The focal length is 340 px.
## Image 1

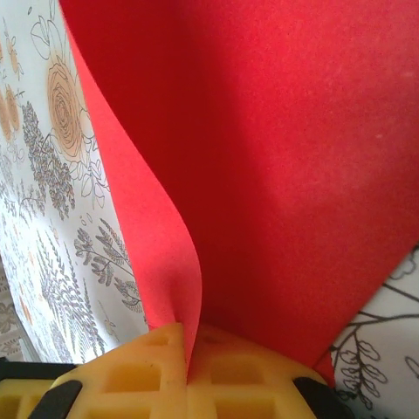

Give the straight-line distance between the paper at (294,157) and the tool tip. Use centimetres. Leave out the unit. 6.0
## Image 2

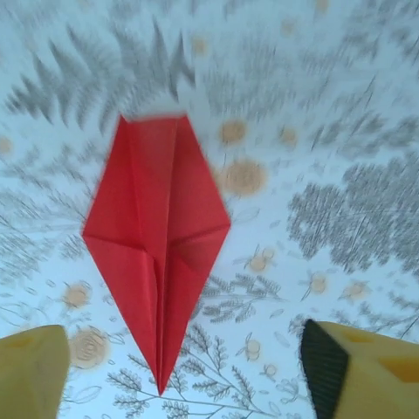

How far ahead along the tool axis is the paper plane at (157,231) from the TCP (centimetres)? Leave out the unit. 13.9
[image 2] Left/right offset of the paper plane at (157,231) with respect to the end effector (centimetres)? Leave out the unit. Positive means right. -1.8
